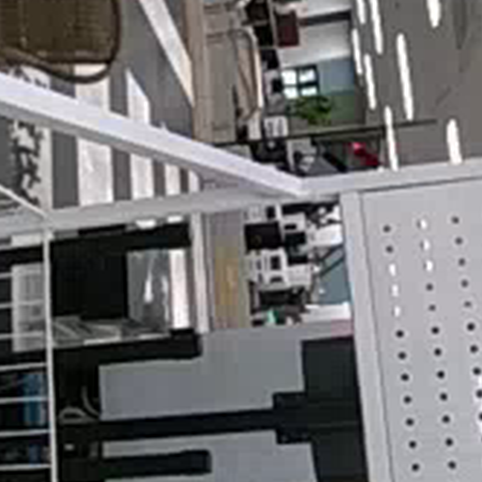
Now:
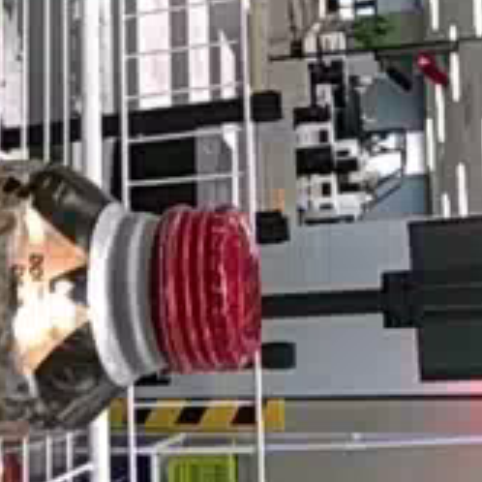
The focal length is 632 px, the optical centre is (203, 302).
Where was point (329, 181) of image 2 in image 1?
[278, 254]
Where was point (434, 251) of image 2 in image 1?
[320, 370]
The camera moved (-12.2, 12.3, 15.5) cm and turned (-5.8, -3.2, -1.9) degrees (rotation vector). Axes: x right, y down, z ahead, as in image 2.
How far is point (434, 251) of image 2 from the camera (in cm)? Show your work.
In image 1: (320, 370)
Lens distortion: small
Corrected for the turn = (320, 370) rotated by (5.8, 3.2, 1.9) degrees = (355, 311)
Disparity in x = 355 - 434 = -79 px
Pixels from centre = 355 - 203 = 152 px
Depth = (focal length * move right - pixels from centre * move ahead) / disparity = (632 * (-12.2) - 152 * 15.5) / (-79) = (-7710.4 - 2356) / (-79) = -10066.4 / (-79) = 127.4 cm
